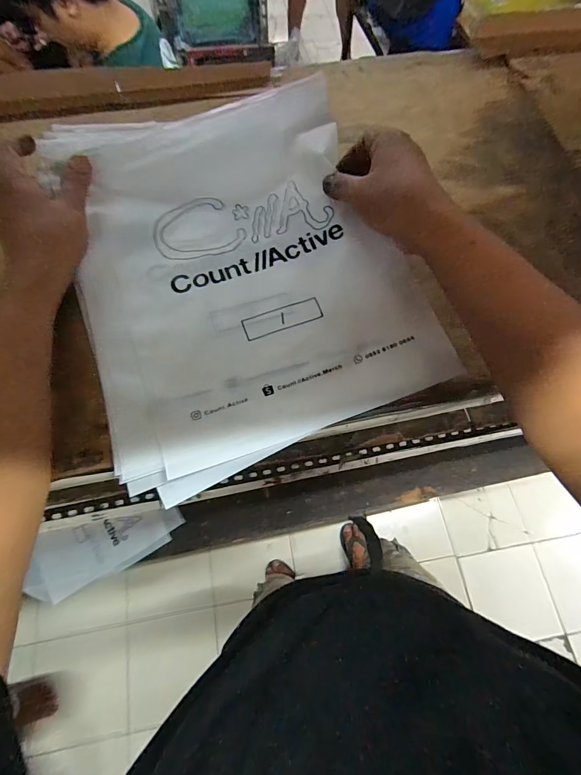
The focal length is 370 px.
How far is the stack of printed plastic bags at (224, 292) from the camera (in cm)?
34.8
